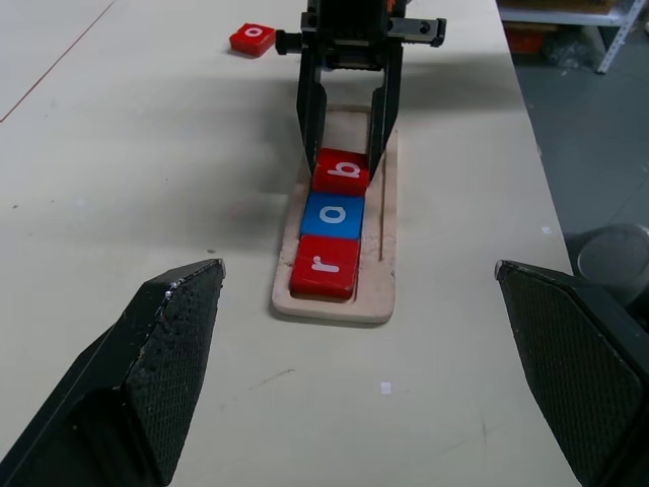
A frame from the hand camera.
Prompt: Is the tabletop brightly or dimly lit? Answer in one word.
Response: Brightly

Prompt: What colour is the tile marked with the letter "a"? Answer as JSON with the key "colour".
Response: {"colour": "blue"}

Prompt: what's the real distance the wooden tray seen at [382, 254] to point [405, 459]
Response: ~9.5 centimeters

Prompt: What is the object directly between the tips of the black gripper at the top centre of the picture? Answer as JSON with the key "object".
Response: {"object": "letter block"}

